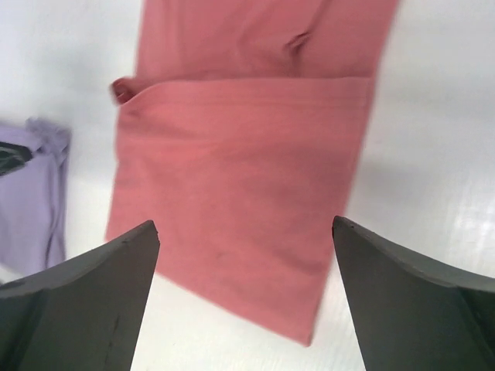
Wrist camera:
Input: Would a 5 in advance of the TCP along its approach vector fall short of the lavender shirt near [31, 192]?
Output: yes
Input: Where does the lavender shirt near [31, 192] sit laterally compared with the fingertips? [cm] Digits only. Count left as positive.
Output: +30.2
